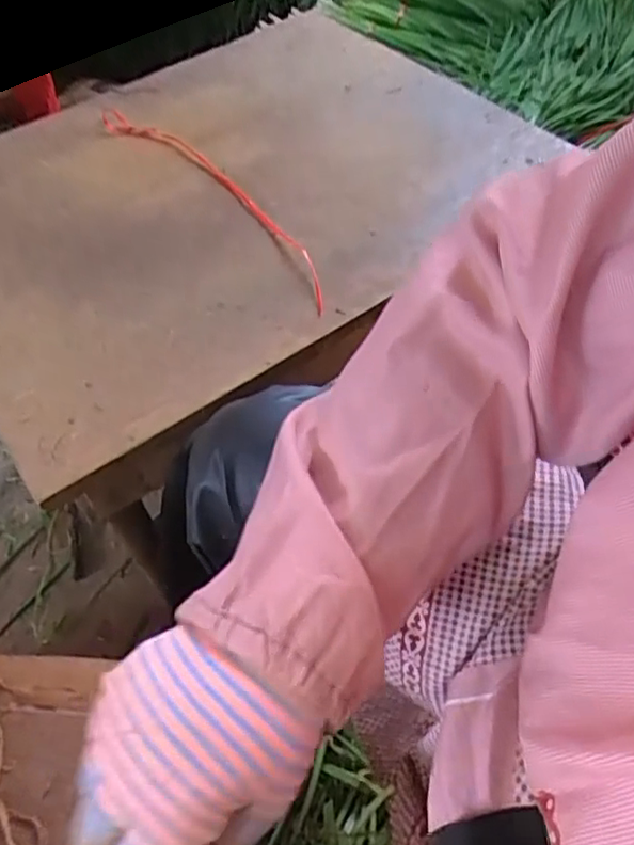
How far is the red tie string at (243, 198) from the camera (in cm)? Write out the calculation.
Edge pixels: (107, 111), (322, 298)
Real size ≈ 26.9 cm
Size in pixels = √((322 - 107)² + (298 - 111)²) = 285 px
Focal length ≈ 660 px
Depth = focal length × real size / size in pixels = 660 × 26.9 / 285 = 62.3 cm
